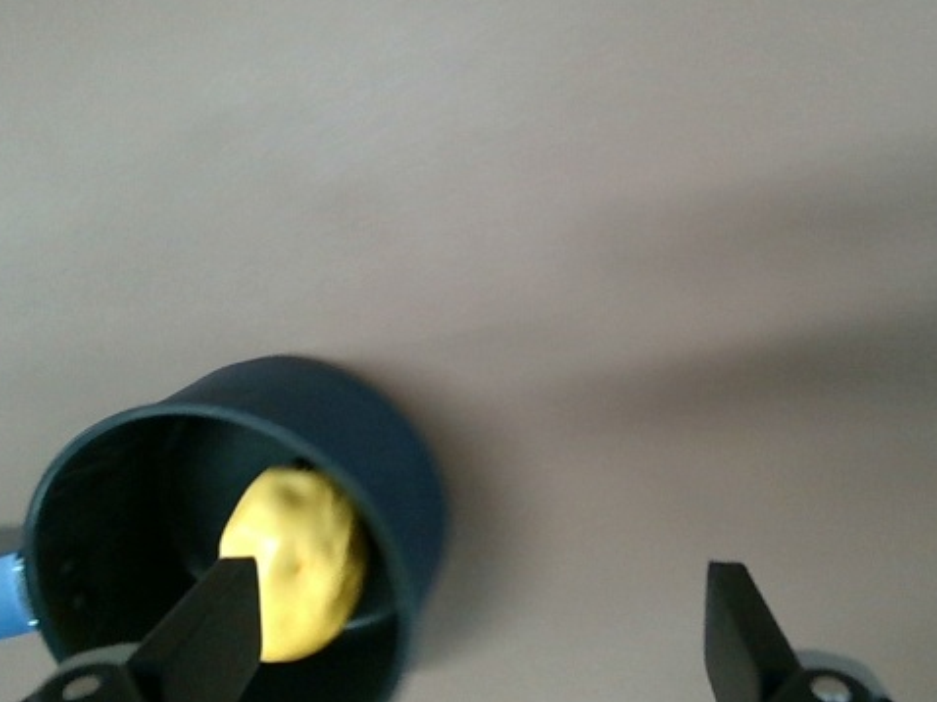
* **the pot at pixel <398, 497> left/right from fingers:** 4.8 cm to the left
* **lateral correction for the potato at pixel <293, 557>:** left
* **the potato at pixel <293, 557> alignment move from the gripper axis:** 9.7 cm to the left / 7.2 cm down
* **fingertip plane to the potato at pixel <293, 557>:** 16.3 cm
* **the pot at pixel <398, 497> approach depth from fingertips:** 15.8 cm
